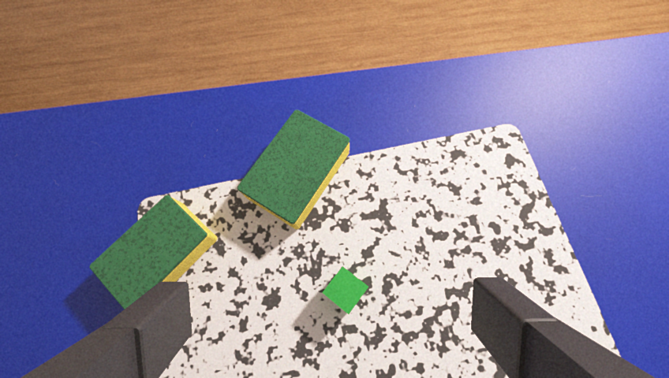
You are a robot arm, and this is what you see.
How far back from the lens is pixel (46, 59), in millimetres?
1285
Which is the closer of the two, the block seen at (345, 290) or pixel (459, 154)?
block seen at (345, 290)
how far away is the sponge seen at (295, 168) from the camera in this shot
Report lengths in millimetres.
319
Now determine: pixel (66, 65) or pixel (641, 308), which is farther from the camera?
pixel (66, 65)
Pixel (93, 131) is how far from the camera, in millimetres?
381
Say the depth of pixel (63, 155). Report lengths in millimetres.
372
